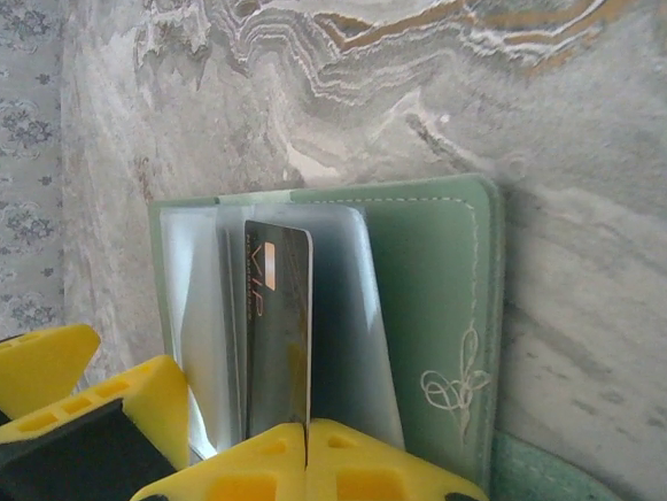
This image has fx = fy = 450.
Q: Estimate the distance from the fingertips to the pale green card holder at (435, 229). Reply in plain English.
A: Close to 51 mm.
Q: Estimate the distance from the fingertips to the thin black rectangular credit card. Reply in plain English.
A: Close to 42 mm.
